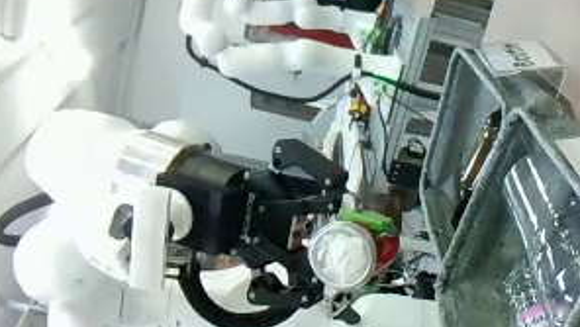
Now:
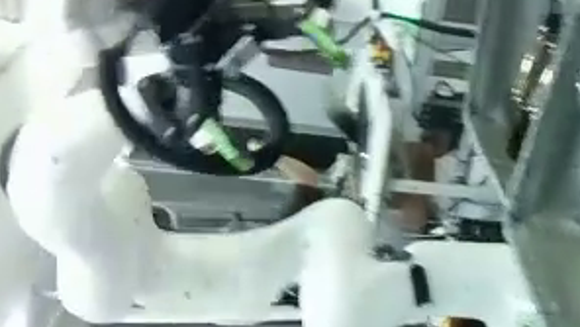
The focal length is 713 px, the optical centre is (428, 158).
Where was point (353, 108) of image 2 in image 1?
[328, 157]
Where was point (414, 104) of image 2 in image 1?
[385, 160]
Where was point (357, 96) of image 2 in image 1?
[333, 146]
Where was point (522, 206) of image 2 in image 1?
[451, 275]
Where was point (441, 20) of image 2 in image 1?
[418, 81]
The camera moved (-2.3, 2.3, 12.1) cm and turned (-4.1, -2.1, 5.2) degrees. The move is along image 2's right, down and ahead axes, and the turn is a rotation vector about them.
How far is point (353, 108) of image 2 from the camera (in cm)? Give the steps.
Match in image 1: (328, 157)
Lens distortion: small
Corrected for the turn = (328, 157) rotated by (4.1, 2.1, -5.2) degrees = (352, 114)
Shift in y = 114 - 108 = 6 px, too small to triangulate
Estimated depth: about 310.6 cm
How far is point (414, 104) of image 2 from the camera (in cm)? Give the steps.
Match in image 1: (385, 160)
Lens distortion: small
Corrected for the turn = (385, 160) rotated by (4.1, 2.1, -5.2) degrees = (409, 112)
Shift in y = 112 - 104 = 8 px, too small to triangulate
Estimated depth: about 250.7 cm
